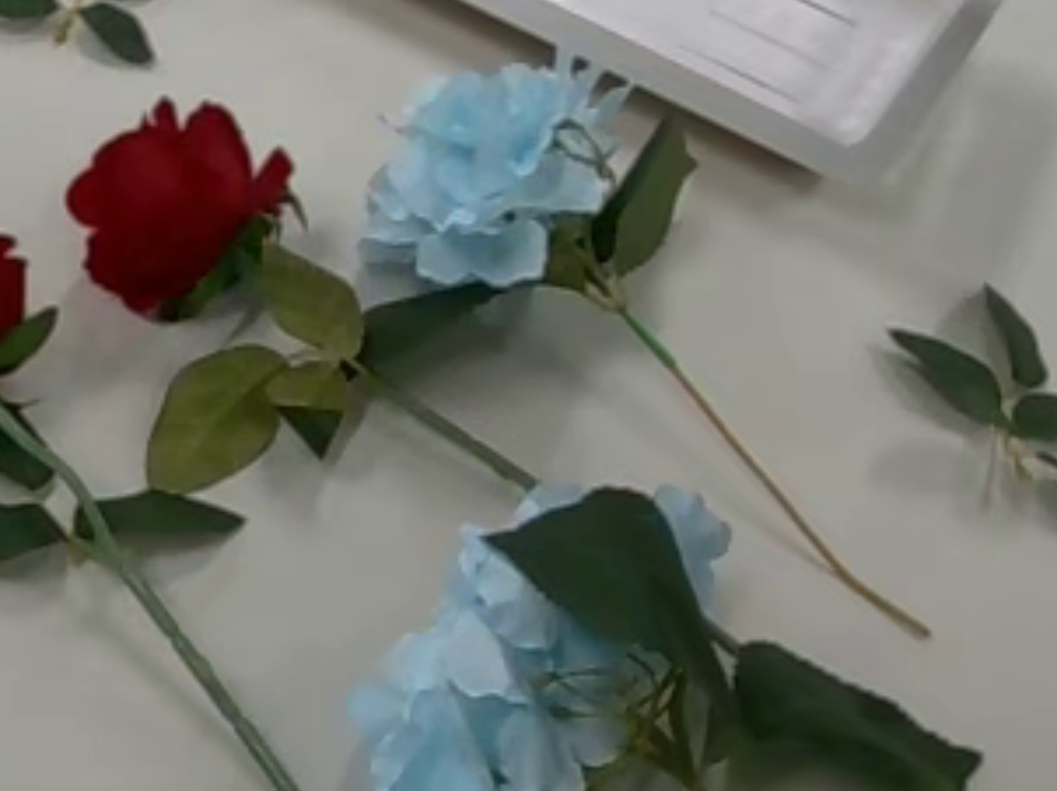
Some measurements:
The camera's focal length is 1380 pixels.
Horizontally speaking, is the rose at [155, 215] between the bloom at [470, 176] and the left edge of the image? yes
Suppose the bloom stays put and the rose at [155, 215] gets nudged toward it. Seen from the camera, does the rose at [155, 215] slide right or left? right
